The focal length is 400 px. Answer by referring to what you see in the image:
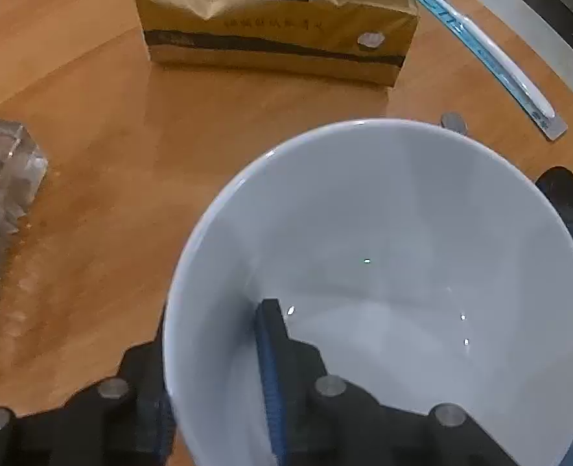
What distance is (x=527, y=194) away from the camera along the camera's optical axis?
0.107 m

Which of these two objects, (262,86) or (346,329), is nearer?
(346,329)

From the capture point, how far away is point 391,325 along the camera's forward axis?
145mm

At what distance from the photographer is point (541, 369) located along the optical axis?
0.103m

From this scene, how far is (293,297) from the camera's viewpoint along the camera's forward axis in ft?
0.457

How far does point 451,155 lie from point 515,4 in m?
1.446

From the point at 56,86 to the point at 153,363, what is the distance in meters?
0.222

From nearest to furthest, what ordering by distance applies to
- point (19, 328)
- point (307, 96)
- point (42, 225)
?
point (19, 328) < point (42, 225) < point (307, 96)

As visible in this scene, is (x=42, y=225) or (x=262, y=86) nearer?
(x=42, y=225)

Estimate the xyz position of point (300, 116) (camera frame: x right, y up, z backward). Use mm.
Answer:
(9, 67, -225)

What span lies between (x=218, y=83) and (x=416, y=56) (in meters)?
0.144

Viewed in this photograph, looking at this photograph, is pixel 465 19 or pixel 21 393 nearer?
pixel 21 393

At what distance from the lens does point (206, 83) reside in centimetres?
22.9

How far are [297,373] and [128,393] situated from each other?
38 millimetres

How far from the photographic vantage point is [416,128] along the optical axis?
11.3cm

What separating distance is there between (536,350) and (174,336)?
0.112 metres

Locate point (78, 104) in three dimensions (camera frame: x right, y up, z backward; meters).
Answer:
(-0.130, 0.081, -0.216)

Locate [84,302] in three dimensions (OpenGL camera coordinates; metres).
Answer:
(-0.099, -0.036, -0.177)

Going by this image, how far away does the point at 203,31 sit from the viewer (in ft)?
0.644

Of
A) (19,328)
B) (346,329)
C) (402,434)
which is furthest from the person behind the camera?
(19,328)

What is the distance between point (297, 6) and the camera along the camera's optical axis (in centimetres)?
18.2

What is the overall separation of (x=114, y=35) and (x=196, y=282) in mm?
234

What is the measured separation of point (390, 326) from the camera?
145mm
